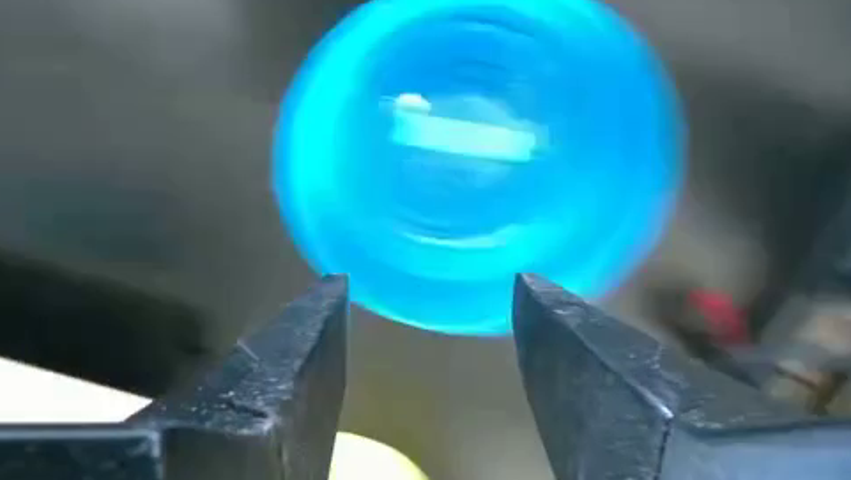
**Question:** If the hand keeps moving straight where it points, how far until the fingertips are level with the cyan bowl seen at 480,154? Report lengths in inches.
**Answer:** 4.5 inches from the fingertips.

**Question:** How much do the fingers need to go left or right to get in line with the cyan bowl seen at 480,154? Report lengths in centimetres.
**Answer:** That's 2.2 centimetres right.

